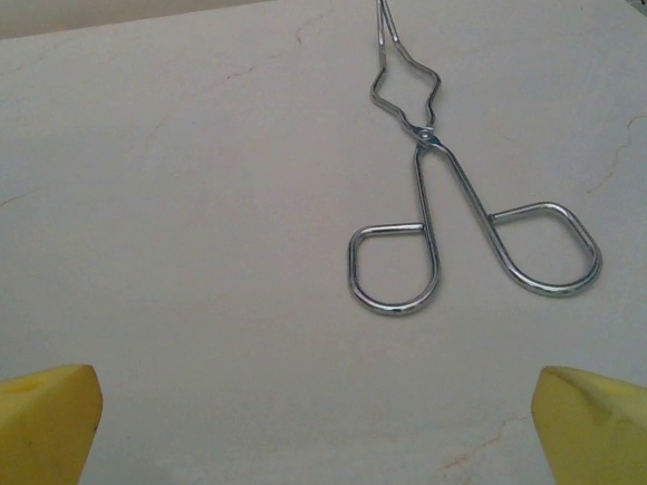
Operator: What is the true 3D distance from pixel (22, 64) to pixel (438, 36), in cm? Answer in JSON.
Robot: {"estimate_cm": 33.5}
Operator: Tell me the distance between pixel (427, 217) and pixel (316, 65). Answer in cm. Answer in JSON.
Robot: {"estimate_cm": 15.9}
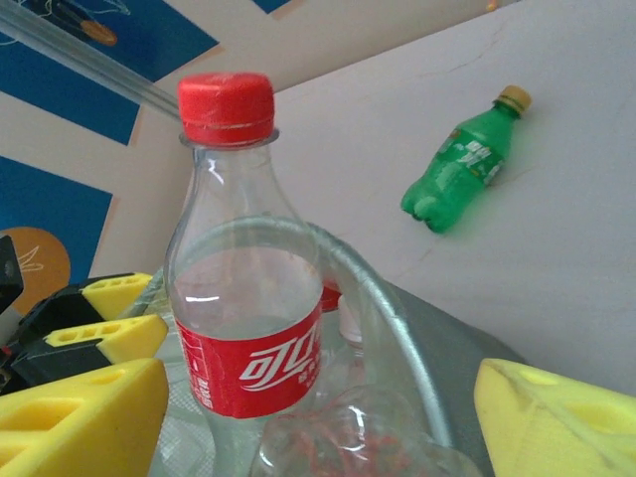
Operator: What is the true 3D distance from pixel (586, 317) to pixel (443, 261), in cm? Answer in JSON.
Robot: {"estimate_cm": 14.0}
Operator: Tell me the distance between pixel (556, 269) and pixel (560, 32). Answer in cm. Answer in JSON.
Robot: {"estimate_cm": 25.6}
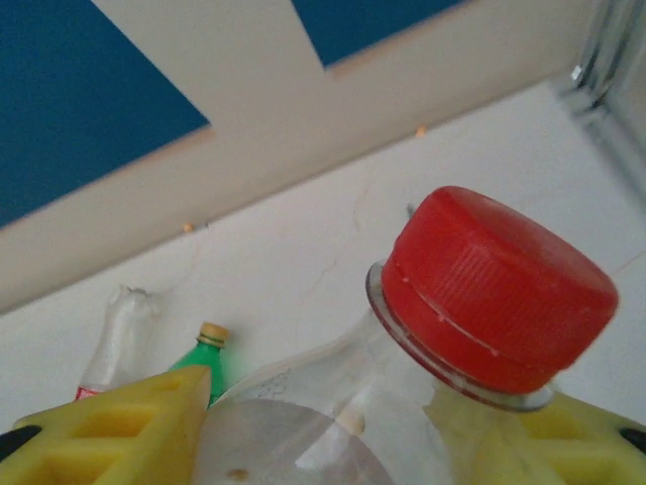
Operator: What is the true 3D distance from pixel (576, 216) to pixel (562, 249), in cm? Answer in JSON.
Robot: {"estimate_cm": 34.9}
Operator: Tell me the distance between pixel (481, 397) and pixel (435, 106). Answer in cm. Answer in JSON.
Robot: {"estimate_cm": 42.8}
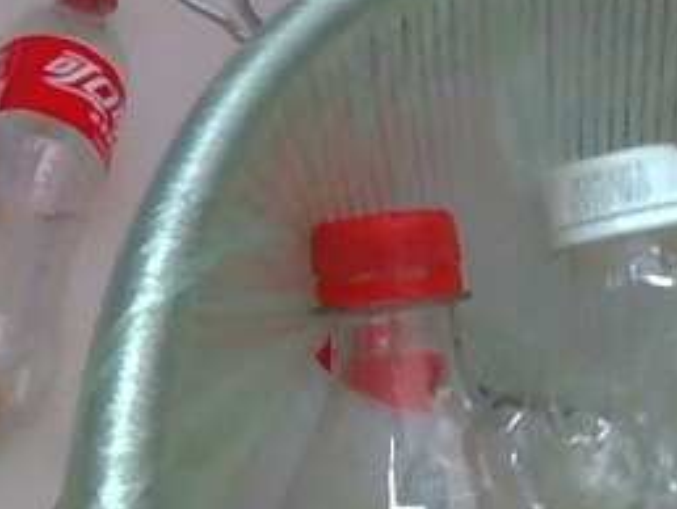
Operator: What is the true 3D distance from pixel (216, 166) to pixel (48, 268), in cm? Answer in JSON.
Robot: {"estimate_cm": 27.4}
Operator: Tell me the distance between pixel (111, 481) and pixel (35, 1). Answer in cm. Answer in JSON.
Robot: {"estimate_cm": 46.0}
